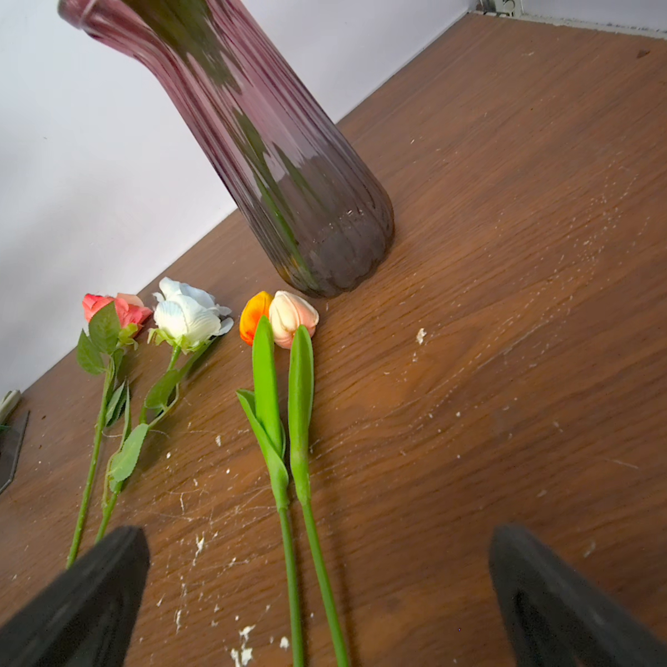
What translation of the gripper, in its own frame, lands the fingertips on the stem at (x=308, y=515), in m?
0.001 m to the left, 0.077 m down and 0.074 m forward
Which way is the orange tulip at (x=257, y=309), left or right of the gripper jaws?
left
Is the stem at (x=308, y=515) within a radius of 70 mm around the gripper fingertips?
no
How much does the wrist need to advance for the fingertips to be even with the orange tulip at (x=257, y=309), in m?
0.221 m
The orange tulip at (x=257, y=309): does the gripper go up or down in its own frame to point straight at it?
down
